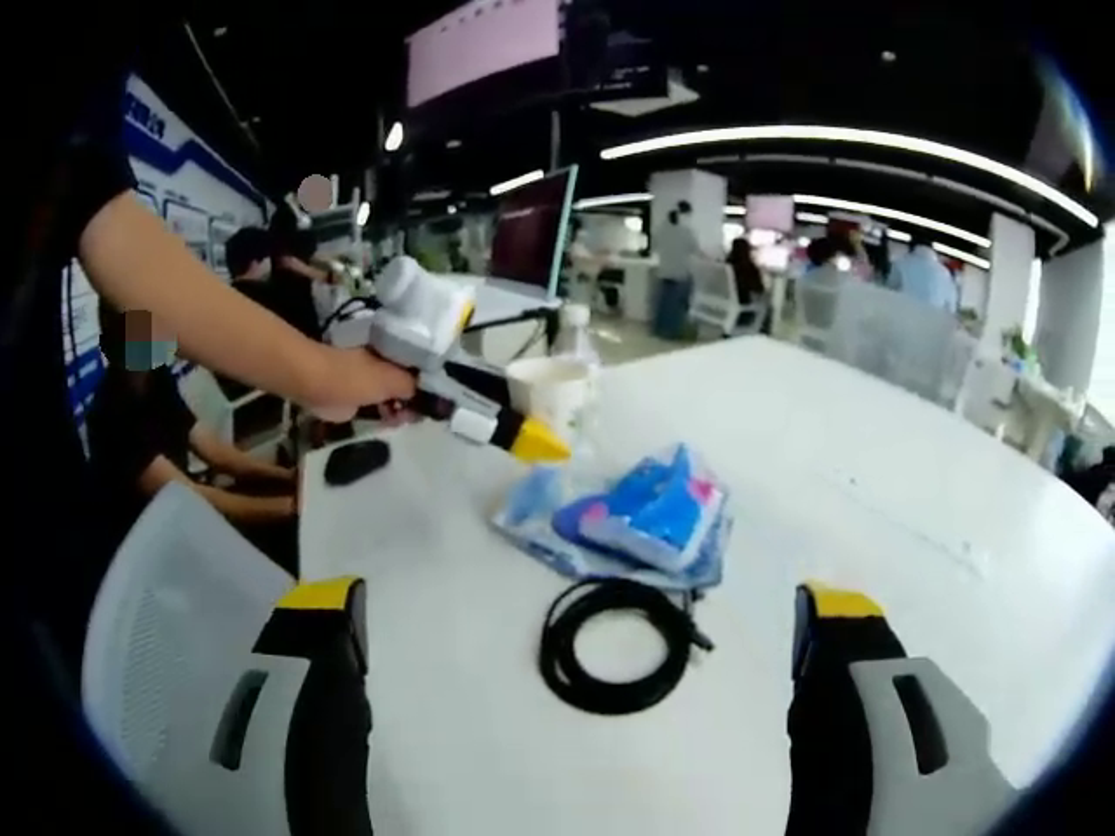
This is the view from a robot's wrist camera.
- Does `assert z(the black mouse) >= z(the cup)` pass, with z the distance along the camera's optical axis?
- Yes
- Approaching the black mouse to sweep it over to the cup: come at it from the right or left, in camera terms?
- Left
- Which horizontal direction in the camera image points from the black mouse toward the cup: right or left?
- Right
- Flicking between left and right images of a stereo camera here, which would appear to jump more: the black mouse or the cup?
- The cup
